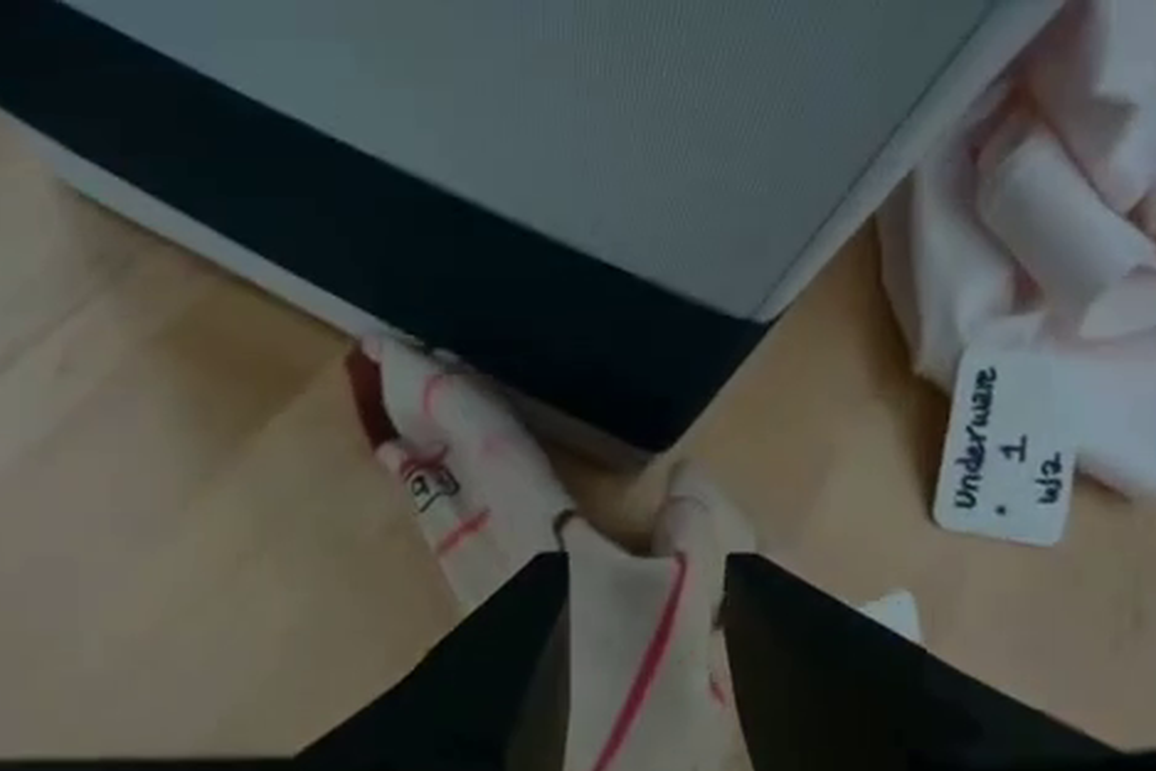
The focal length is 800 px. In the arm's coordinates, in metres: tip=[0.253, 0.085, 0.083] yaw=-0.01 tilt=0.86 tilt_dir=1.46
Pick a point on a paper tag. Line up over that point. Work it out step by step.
Paper tag: pixel (1001, 496)
Going straight down, the gripper lands at: (584, 705)
Error right in the picture ~ 0.115 m
Error up in the picture ~ 0.058 m
Picture right, in the arm's axes = (cos(yaw), sin(yaw)) = (cos(-0.01), sin(-0.01)) = (1.000, -0.010)
Picture up, in the arm's axes = (-sin(yaw), cos(yaw)) = (0.010, 1.000)
Move = error right * picture right + error up * picture up = 0.115 * (1.000, -0.010) + 0.058 * (0.010, 1.000) = (0.116, 0.057) m
Goal = tip + move = (0.253, 0.085) + (0.116, 0.057) = (0.369, 0.142) m
Length of the move = sqrt(0.116**2 + 0.057**2) = 0.129 m
Lined up already (within 0.02 m)? 0.129 >= 0.02, so no
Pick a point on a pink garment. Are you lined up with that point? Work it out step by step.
Pink garment: pixel (1105, 222)
Going straight down, the gripper lands at: (584, 705)
Error right in the picture ~ 0.141 m
Error up in the picture ~ 0.124 m
Picture right, in the arm's axes = (cos(yaw), sin(yaw)) = (cos(-0.01), sin(-0.01)) = (1.000, -0.010)
Picture up, in the arm's axes = (-sin(yaw), cos(yaw)) = (0.010, 1.000)
Move = error right * picture right + error up * picture up = 0.141 * (1.000, -0.010) + 0.124 * (0.010, 1.000) = (0.142, 0.123) m
Goal = tip + move = (0.253, 0.085) + (0.142, 0.123) = (0.395, 0.208) m
Length of the move = sqrt(0.142**2 + 0.123**2) = 0.188 m
Lined up (within 0.02 m)? 0.188 >= 0.02, so no
